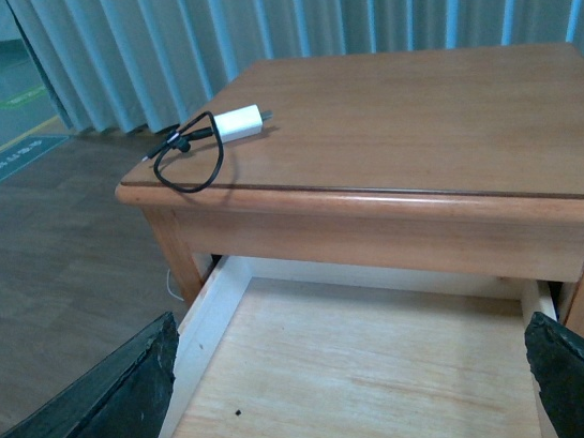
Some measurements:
1. The charger less wide than 1 cm? True or false?
false
2. What depth does the camera see the open drawer at?
48.2 cm
